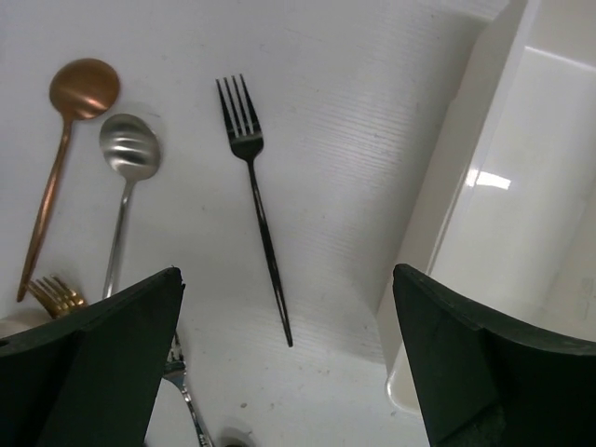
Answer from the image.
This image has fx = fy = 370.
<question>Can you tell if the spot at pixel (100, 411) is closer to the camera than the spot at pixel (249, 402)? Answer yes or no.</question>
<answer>yes</answer>
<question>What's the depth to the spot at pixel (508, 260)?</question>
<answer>approximately 29.0 cm</answer>
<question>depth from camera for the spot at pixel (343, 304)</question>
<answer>approximately 30.2 cm</answer>
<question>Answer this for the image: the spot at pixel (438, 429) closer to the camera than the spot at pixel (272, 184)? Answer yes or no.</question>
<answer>yes</answer>
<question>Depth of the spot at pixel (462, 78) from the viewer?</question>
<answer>approximately 27.6 cm</answer>
